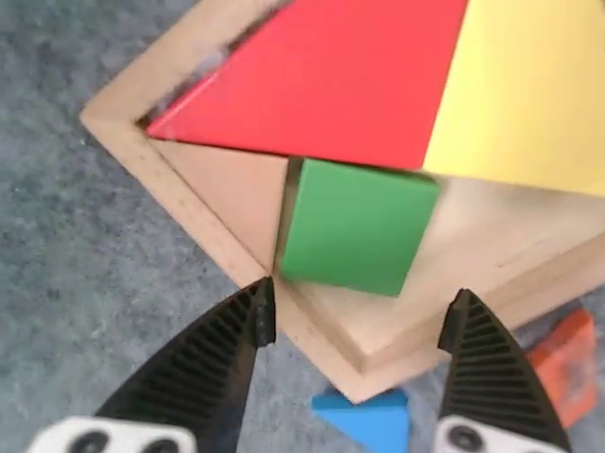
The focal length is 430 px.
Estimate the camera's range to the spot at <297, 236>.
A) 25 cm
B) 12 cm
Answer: B) 12 cm
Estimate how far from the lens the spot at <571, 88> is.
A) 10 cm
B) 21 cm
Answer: A) 10 cm
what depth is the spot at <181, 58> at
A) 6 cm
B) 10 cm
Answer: B) 10 cm
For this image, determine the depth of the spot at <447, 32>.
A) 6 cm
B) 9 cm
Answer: B) 9 cm
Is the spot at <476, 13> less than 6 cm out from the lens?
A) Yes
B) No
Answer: B) No
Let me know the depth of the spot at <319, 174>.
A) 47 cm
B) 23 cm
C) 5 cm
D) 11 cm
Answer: D) 11 cm
